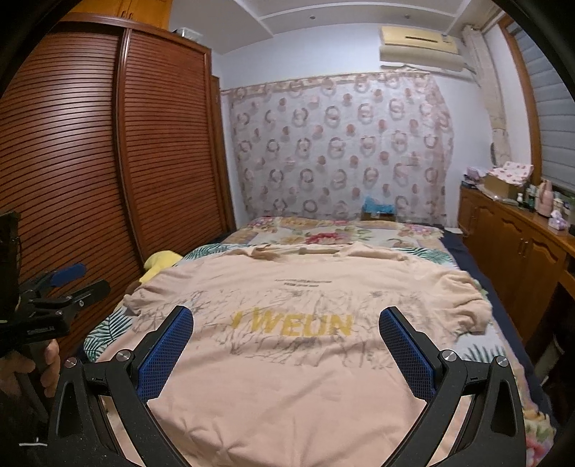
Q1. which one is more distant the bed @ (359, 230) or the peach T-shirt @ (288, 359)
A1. The bed.

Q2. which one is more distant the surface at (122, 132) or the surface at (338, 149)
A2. The surface at (338, 149).

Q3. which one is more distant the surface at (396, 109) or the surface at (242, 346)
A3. The surface at (396, 109).

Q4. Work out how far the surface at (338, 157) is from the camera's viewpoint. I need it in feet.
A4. 6.7ft.

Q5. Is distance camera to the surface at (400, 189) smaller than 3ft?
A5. No.

